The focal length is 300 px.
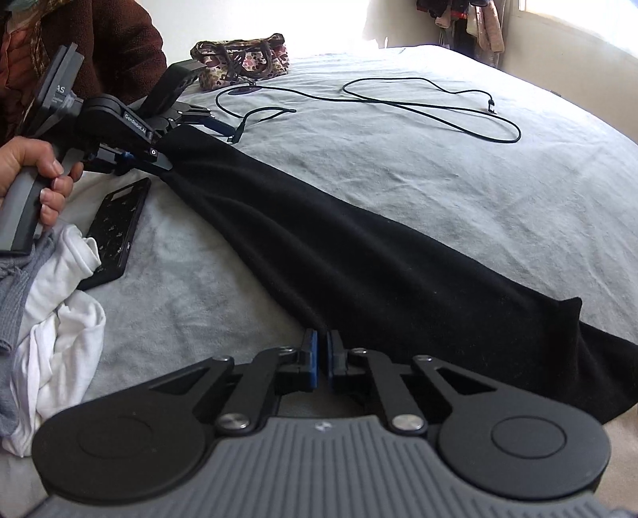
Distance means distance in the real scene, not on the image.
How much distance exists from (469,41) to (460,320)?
95.08 inches

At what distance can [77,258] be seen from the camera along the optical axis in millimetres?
183

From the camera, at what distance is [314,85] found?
57.3cm

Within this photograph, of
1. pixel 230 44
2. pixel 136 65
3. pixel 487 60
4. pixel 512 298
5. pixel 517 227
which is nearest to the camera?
pixel 512 298

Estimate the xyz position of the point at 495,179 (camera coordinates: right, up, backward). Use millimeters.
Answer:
(198, 98, -286)

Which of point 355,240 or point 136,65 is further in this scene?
point 136,65

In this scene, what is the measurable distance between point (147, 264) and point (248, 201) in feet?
0.346

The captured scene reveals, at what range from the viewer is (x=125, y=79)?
1.417 ft

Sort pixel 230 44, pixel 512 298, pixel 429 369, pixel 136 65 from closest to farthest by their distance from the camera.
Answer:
pixel 429 369, pixel 512 298, pixel 136 65, pixel 230 44

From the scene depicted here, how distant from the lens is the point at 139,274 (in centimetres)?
21.3

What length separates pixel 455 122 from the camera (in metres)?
0.403

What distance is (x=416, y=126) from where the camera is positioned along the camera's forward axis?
1.262 feet

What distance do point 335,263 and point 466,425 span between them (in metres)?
0.158

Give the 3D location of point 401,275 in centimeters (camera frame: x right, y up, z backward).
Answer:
(4.8, -0.6, -17.3)

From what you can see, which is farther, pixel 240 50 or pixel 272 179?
pixel 240 50

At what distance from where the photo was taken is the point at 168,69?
263mm

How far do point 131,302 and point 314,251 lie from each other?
0.479 ft

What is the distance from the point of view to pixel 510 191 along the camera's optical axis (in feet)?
0.883

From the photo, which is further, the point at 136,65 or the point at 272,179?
the point at 136,65

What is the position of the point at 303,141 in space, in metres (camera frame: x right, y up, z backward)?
(-0.021, 0.154, -0.349)

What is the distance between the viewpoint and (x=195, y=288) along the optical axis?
0.201 m

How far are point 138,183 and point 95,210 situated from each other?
0.233ft

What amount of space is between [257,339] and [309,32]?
1834mm
